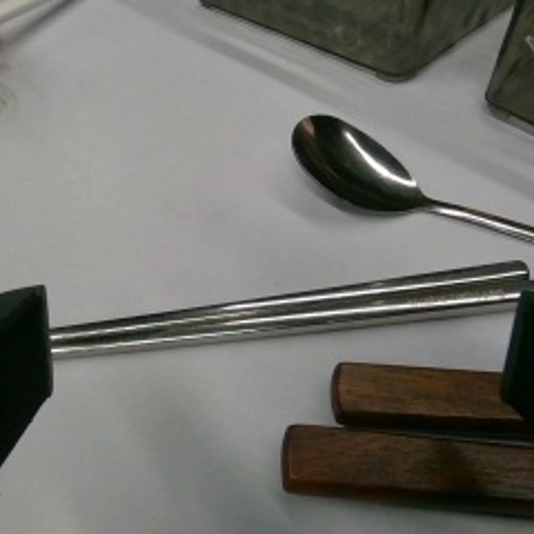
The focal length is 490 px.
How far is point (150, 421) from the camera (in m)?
0.134
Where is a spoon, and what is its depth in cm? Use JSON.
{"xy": [350, 163], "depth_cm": 16.7}
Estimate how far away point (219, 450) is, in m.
0.126
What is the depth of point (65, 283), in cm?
17.0
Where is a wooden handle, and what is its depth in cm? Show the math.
Location: (343, 461)
Edge pixels: (447, 507), (453, 440)
Apparent size = √((453 − 447)² + (507 − 440)²) = 67 px
Physical size ≈ 1.4 cm
Depth = focal length × physical size ÷ apparent size = 490 × 1.4 ÷ 67 = 10.2 cm
